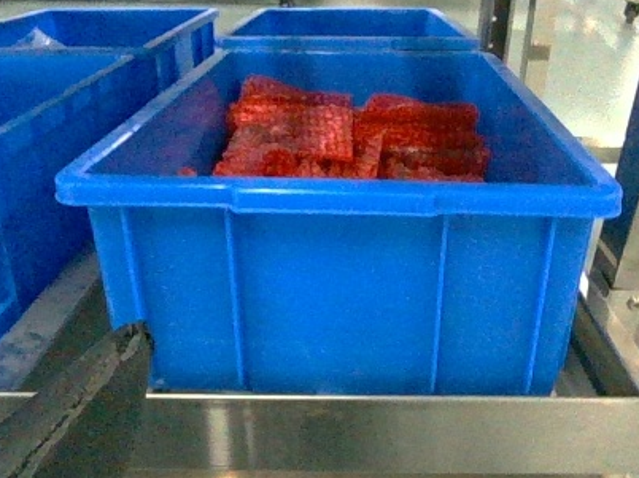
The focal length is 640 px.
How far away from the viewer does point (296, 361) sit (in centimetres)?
45.4

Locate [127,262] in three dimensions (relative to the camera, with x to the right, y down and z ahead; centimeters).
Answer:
(-12.3, 1.5, 42.1)

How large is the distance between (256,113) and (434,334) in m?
0.429

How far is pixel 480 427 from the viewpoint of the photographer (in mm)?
434

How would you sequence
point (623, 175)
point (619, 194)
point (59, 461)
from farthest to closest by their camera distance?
point (623, 175) > point (619, 194) > point (59, 461)

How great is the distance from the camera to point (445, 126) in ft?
2.438

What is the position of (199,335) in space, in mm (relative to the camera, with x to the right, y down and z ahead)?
(-82, 66, 450)

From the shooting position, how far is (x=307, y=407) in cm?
43.5

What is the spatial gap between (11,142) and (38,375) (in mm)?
186

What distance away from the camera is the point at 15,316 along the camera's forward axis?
53.6 centimetres

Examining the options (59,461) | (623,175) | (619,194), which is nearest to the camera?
(59,461)

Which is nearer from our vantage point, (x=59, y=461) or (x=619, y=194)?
(x=59, y=461)

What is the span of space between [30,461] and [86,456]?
0.036ft

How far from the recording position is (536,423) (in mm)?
430

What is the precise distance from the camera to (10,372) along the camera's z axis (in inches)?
18.51

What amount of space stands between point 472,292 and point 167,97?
345mm

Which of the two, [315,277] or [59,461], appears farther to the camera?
[315,277]

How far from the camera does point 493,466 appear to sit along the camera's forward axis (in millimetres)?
449

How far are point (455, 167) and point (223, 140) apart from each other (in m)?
0.277

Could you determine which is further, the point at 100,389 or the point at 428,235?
the point at 428,235

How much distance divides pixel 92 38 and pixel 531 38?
846 mm

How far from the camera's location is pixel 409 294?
420 millimetres

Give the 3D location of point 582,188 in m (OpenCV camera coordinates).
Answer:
(0.162, -0.031, 0.383)
